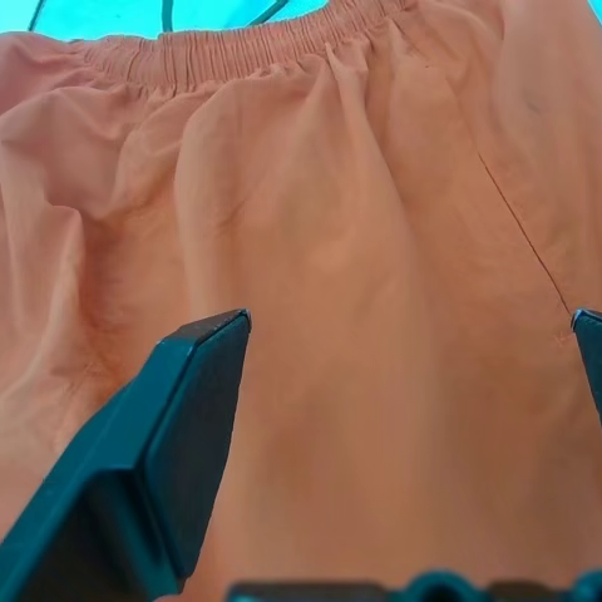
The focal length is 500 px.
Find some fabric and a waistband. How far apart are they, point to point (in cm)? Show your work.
Fabric: pixel (410, 181), depth ≈ 19.1 cm
Waistband: pixel (184, 59), depth ≈ 23.7 cm
Gap across the image ≈ 12.7 cm
Depth gap = 23.7 − 19.1 = 4.6 cm
Straight-line distance = √(gap across the image² + depth gap²) = √(12.7² + 4.6²) = 13.5 cm
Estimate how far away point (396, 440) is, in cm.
15.2
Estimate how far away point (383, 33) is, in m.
0.228
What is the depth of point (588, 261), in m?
0.170
